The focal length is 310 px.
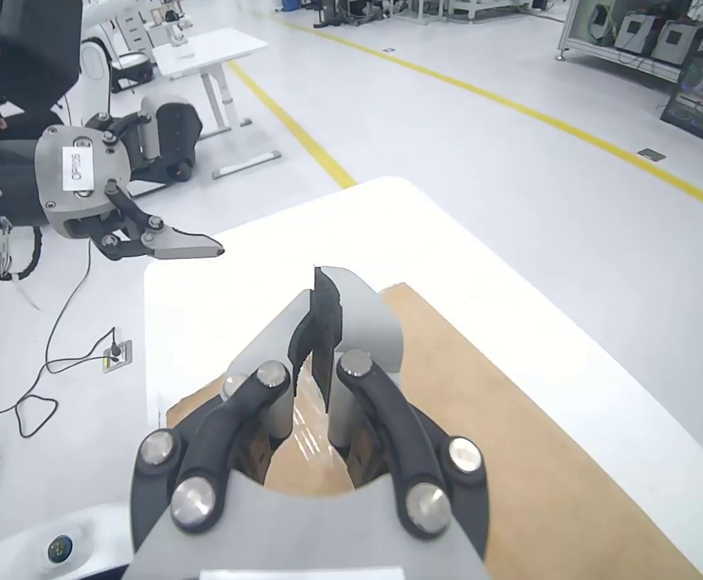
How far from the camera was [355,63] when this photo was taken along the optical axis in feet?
10.25

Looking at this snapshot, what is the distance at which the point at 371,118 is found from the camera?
2.28 metres

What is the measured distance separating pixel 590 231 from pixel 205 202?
6.454ft

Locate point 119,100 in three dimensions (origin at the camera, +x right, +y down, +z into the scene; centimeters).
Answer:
(-254.6, -208.5, 302.6)

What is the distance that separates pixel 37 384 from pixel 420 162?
214.0 cm

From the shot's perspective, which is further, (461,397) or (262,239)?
(262,239)

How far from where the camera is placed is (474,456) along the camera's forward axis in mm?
72

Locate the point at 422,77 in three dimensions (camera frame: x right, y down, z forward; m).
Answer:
(0.600, -1.846, 2.721)

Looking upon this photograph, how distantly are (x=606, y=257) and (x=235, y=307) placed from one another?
1.50 meters

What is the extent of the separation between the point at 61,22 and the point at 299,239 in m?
0.47

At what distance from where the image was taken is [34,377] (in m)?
1.06

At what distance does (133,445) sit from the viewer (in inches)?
35.97

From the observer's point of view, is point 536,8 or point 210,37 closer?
point 210,37

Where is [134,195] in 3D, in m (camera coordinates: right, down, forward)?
(-1.423, -0.613, 1.848)

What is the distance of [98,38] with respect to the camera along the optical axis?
138.3 centimetres

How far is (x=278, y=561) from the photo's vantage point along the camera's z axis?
0.160 feet

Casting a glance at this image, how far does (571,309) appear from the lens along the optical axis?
3.896 ft

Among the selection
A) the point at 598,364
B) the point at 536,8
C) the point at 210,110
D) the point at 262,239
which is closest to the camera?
the point at 598,364

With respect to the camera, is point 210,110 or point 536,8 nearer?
point 210,110

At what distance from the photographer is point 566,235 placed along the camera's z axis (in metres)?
1.43

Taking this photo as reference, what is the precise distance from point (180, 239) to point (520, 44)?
420.1 centimetres

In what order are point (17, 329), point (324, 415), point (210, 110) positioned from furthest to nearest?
point (210, 110)
point (17, 329)
point (324, 415)

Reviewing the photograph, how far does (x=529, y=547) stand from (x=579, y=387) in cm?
28.7
